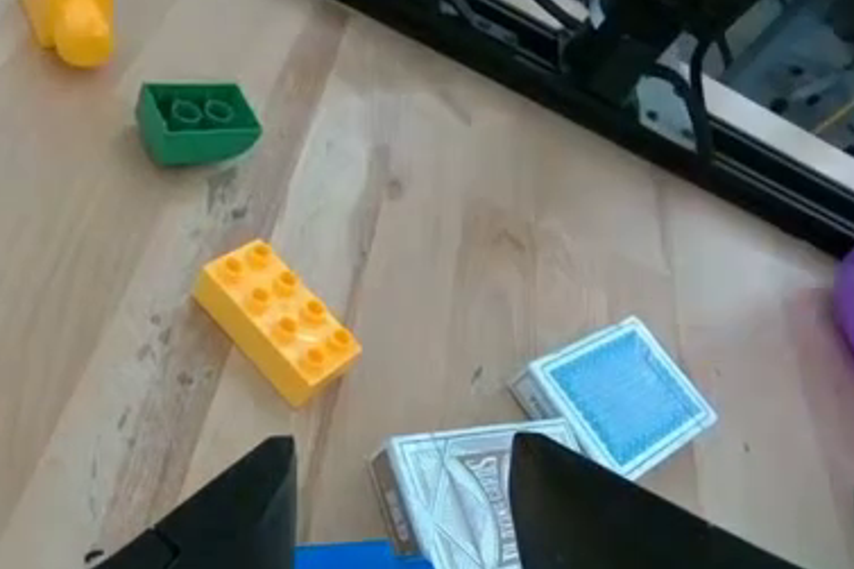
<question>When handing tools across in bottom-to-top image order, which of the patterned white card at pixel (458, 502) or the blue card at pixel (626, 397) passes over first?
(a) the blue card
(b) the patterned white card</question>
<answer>(b)</answer>
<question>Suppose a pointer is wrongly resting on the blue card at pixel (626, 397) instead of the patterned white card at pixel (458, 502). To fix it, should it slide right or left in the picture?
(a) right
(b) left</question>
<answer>(b)</answer>
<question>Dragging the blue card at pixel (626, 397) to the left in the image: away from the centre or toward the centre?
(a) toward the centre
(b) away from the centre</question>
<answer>(a)</answer>
